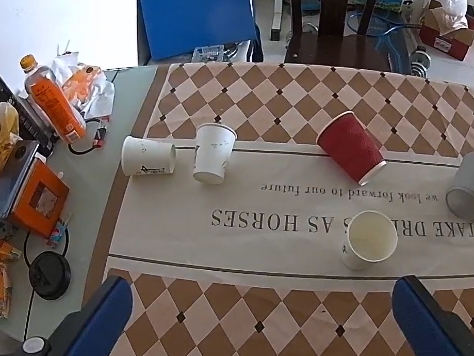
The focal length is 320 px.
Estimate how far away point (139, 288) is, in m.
0.47
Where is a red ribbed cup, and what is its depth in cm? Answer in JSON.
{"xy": [351, 148], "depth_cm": 51.5}
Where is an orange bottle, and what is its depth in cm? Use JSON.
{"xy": [52, 101], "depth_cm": 51.6}
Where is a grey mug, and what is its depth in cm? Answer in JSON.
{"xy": [472, 186], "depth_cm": 45.5}
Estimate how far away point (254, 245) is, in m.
0.51
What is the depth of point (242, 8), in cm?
115.1
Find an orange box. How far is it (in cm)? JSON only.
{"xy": [39, 199], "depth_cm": 48.0}
